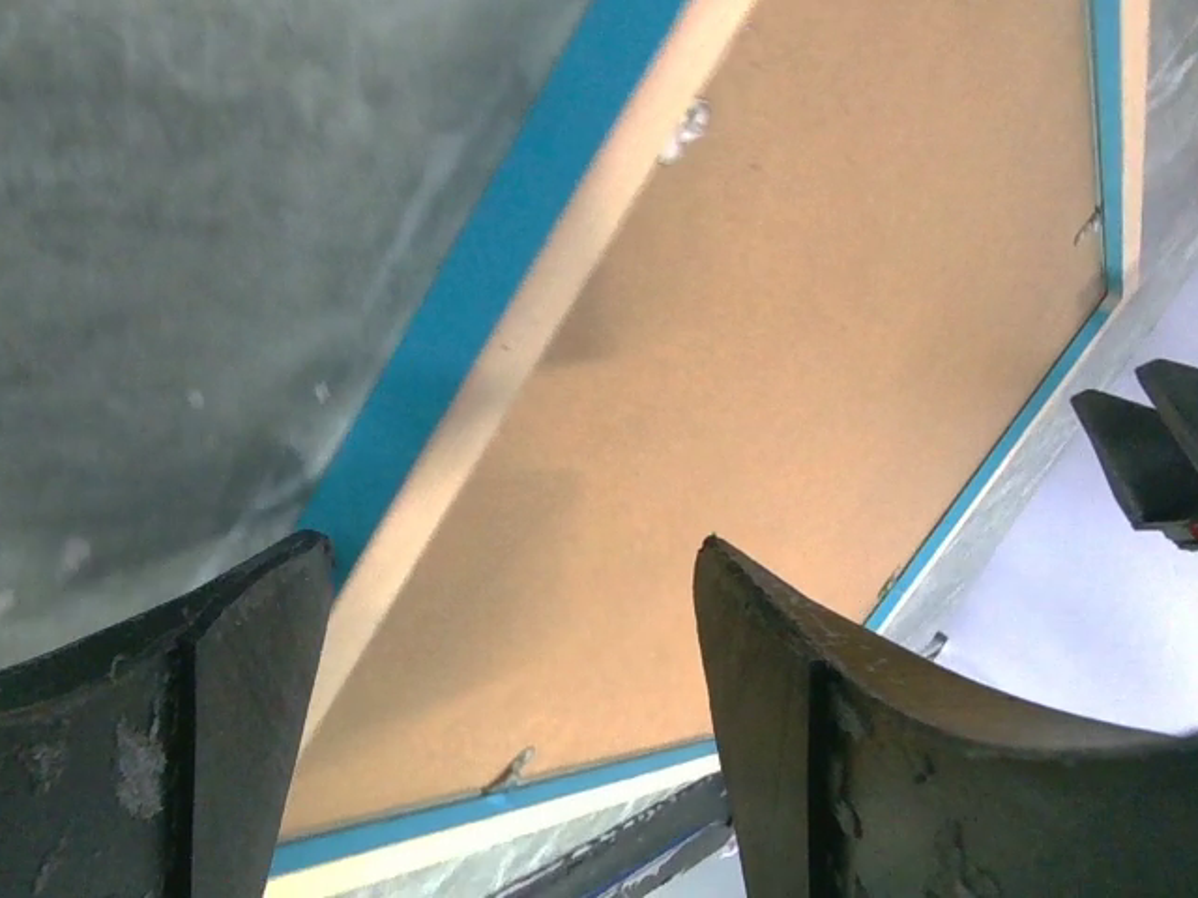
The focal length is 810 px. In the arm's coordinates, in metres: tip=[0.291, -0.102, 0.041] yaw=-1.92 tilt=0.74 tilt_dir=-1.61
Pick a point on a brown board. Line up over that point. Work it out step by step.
Brown board: at (839, 298)
Going straight down, the gripper lands at: (445, 492)
Offset right in the picture: about 0.147 m
Offset up in the picture: about -0.009 m, after correcting for the viewing angle (in raw pixels, the point is above the landing spot)
Picture right, in the arm's axes = (cos(yaw), sin(yaw)) = (cos(-1.92), sin(-1.92)) = (-0.342, -0.940)
Picture up, in the arm's axes = (-sin(yaw), cos(yaw)) = (0.940, -0.342)
Move = offset right * picture right + offset up * picture up = 0.147 * (-0.342, -0.940) + (-0.009) * (0.940, -0.342) = (-0.059, -0.135) m
Target = tip + move = (0.291, -0.102) + (-0.059, -0.135) = (0.232, -0.237) m
Length of the move = sqrt((-0.059)^2 + (-0.135)^2) = 0.147 m
Lined up before the move (within 0.02 m)? 0.147 >= 0.02, so no
